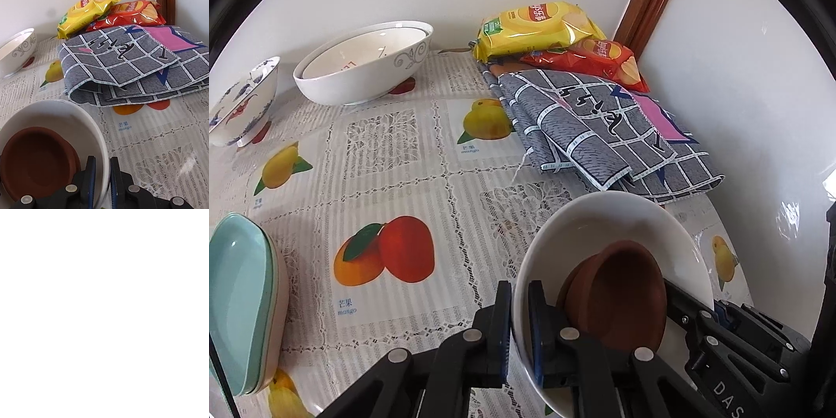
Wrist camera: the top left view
- Given 0.2 m, is the brown bowls at <36, 163> nearer the camera than that?
- Yes
- Given 0.06 m, is the white bowl at <52, 114> nearer the camera than that?
- No
- Given 0.5 m, is pixel <18, 100> nearer the camera than that?
- Yes
